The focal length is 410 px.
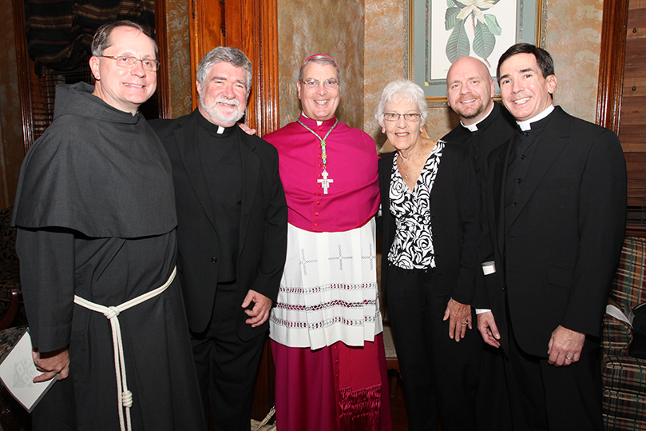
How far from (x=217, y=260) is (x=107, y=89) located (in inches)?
32.2

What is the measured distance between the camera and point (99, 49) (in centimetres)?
154

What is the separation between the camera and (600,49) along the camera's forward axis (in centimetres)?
344

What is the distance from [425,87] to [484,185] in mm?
2230

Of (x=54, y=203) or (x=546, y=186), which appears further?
(x=546, y=186)

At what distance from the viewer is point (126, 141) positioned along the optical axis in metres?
1.55

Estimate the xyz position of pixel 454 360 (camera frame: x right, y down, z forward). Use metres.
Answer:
(0.67, 0.74, 2.10)

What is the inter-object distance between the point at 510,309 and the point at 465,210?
20.2 inches

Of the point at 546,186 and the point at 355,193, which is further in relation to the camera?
the point at 355,193

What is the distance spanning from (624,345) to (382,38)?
129 inches

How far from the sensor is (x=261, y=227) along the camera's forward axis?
206cm

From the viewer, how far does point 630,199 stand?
11.6 ft

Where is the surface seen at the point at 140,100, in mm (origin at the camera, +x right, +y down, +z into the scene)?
(-701, -442, 1581)

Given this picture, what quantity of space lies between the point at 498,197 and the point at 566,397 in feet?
2.92

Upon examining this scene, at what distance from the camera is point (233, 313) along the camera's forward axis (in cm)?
201

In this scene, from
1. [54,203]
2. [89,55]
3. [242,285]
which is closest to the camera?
[54,203]

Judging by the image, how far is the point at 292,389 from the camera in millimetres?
2277

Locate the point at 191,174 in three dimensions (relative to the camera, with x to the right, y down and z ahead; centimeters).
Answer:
(-60, -18, 186)

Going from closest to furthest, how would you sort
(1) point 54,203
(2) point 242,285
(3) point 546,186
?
(1) point 54,203
(3) point 546,186
(2) point 242,285

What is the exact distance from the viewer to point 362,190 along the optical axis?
2320 millimetres

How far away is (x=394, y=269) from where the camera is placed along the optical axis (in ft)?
7.08

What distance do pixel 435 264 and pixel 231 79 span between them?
4.43 ft

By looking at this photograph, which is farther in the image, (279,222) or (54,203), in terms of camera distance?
(279,222)
